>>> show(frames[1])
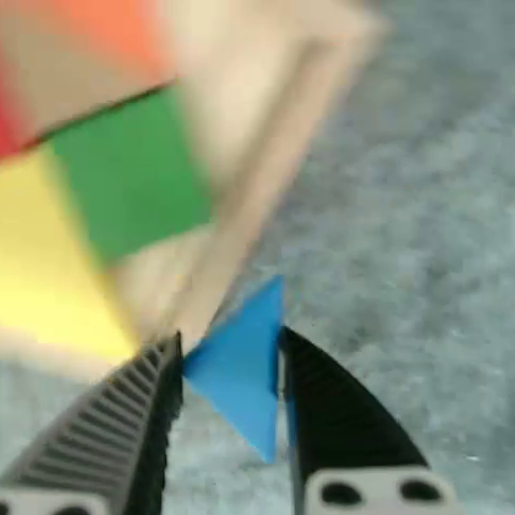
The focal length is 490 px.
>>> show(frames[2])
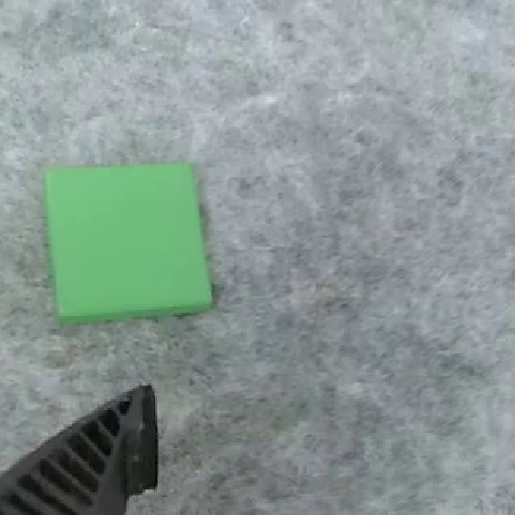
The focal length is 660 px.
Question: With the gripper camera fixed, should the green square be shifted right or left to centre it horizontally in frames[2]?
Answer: Right

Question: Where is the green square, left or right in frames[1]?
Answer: Left

